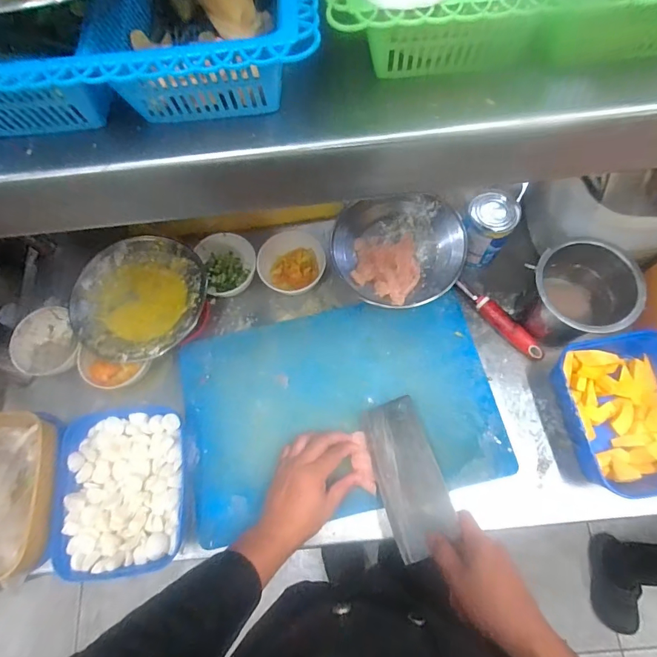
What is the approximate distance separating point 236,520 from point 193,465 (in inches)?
3.86

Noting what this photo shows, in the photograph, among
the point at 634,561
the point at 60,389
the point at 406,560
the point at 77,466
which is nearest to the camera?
the point at 406,560

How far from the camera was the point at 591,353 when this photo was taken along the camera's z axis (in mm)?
577

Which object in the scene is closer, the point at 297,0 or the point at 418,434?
the point at 297,0

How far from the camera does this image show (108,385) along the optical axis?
0.633m

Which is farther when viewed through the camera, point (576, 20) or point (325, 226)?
point (325, 226)

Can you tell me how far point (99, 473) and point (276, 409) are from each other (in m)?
0.259

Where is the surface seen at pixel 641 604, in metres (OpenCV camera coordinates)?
(0.901, 0.794, 1.203)

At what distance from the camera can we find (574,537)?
1275 mm

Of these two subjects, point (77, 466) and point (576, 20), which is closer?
point (576, 20)

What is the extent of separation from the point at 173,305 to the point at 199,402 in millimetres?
156

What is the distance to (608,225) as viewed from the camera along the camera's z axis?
525 millimetres

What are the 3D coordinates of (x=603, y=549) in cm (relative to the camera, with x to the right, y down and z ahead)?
(81.2, 65.3, 123.5)

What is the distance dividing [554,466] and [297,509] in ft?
1.200

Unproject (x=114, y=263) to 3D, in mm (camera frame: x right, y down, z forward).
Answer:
(-339, -102, 664)

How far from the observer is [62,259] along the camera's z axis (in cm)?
74.9

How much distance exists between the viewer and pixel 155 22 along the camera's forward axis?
24.0cm

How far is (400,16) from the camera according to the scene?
188 millimetres

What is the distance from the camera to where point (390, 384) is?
62.2 cm

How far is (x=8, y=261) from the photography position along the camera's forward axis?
2.349 ft

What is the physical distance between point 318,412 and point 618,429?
428 millimetres

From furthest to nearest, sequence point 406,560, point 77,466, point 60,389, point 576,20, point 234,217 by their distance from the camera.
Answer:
point 234,217 > point 60,389 > point 77,466 > point 406,560 > point 576,20

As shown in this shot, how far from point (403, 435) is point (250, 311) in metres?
0.318
